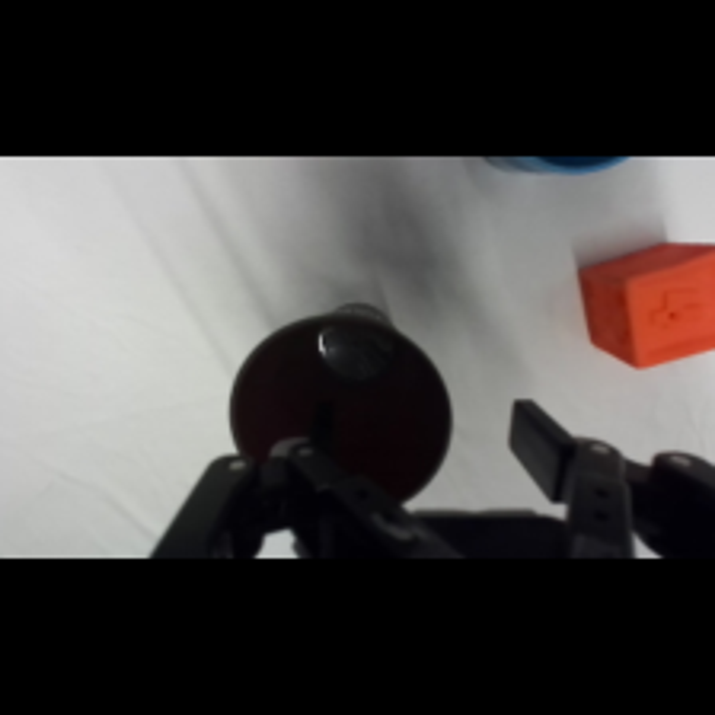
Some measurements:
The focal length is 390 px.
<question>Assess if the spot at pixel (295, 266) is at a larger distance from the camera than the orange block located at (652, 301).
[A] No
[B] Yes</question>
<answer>[B]</answer>
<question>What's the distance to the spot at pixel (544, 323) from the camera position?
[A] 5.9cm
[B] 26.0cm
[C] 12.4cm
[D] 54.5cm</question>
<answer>[B]</answer>
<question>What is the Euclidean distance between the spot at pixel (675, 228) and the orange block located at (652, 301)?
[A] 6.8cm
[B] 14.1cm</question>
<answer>[A]</answer>
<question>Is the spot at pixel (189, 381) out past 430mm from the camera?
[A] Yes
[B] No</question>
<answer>[B]</answer>
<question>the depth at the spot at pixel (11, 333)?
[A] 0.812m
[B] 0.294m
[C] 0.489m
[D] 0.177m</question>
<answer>[B]</answer>
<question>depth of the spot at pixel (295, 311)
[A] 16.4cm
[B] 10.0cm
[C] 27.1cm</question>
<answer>[C]</answer>
